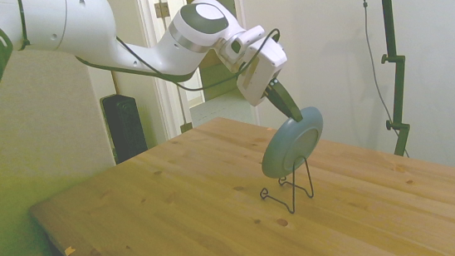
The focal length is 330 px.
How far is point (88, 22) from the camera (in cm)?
46.6
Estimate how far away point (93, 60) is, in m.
0.539
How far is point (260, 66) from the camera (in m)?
0.663
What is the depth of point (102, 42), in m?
0.507
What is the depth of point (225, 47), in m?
0.697
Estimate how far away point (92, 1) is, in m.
0.471
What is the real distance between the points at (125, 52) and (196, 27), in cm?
13.8
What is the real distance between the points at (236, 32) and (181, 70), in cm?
13.9
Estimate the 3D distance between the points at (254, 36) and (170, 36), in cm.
16.5
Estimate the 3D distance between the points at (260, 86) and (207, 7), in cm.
19.7
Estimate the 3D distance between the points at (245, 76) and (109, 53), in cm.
29.1
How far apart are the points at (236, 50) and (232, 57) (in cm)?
2.5
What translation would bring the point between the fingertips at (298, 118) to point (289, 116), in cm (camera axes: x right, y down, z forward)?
-1.9, -0.3, 0.3
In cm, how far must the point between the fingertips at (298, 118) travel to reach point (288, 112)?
2.5
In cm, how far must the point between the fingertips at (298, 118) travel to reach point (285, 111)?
3.1
